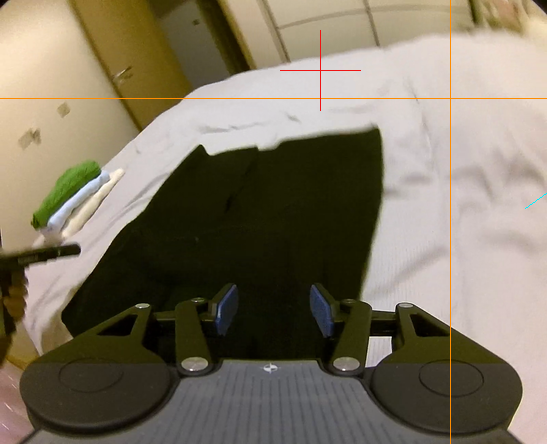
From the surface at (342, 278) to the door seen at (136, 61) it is 230.7 cm.
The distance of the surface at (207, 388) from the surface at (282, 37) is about 228.6 cm.
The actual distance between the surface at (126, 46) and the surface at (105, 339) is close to 234.8 cm.
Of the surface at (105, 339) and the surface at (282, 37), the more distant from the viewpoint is the surface at (282, 37).
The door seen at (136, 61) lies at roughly 154.9 cm from the camera.
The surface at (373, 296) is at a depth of 21.9 cm.
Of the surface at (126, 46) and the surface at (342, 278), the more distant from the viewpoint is the surface at (126, 46).
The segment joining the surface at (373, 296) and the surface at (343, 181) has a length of 17.0 cm.
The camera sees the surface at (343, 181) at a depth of 33.1 cm.
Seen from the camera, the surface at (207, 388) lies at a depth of 4.7 cm.
